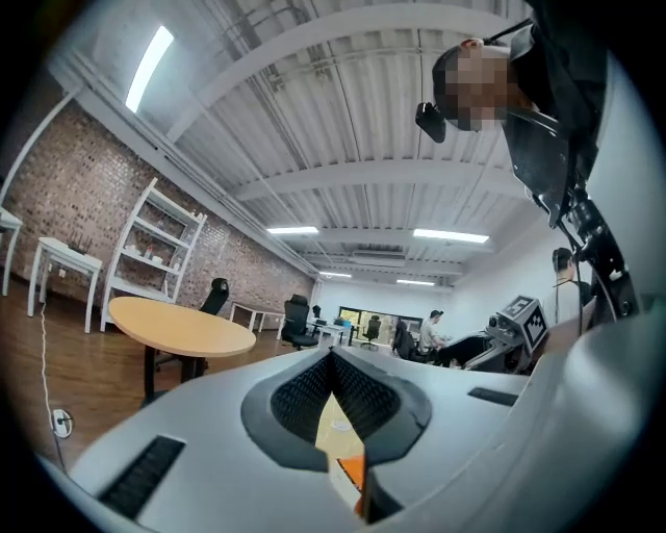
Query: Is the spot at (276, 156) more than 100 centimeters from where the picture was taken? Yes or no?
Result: Yes
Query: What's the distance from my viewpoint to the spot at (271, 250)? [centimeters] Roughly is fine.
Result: Close to 441 centimeters.
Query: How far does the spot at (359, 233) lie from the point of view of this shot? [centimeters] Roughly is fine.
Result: Roughly 347 centimeters from the viewpoint.
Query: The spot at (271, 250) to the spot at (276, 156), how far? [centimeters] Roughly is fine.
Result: About 285 centimeters apart.
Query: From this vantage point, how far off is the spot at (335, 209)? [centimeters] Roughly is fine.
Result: 303 centimeters from the camera.
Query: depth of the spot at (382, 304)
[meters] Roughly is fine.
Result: Roughly 5.06 meters from the viewpoint.
